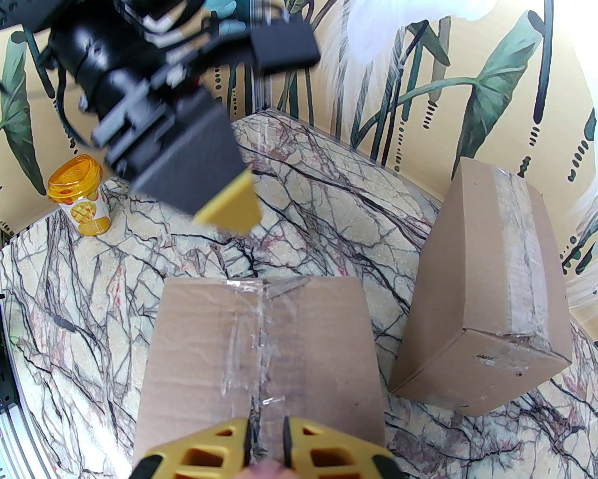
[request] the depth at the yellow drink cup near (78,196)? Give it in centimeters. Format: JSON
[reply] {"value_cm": 37.9}
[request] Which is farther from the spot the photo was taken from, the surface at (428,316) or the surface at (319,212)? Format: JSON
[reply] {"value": "surface at (319,212)"}
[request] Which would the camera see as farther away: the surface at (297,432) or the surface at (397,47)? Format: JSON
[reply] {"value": "surface at (397,47)"}
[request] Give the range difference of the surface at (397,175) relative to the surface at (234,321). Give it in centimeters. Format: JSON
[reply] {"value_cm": 37.8}
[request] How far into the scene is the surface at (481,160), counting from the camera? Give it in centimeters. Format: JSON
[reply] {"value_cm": 40.9}
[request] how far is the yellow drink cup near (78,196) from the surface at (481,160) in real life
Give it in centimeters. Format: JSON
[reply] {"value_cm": 62.4}
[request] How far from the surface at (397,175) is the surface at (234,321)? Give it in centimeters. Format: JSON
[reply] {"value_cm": 49.5}
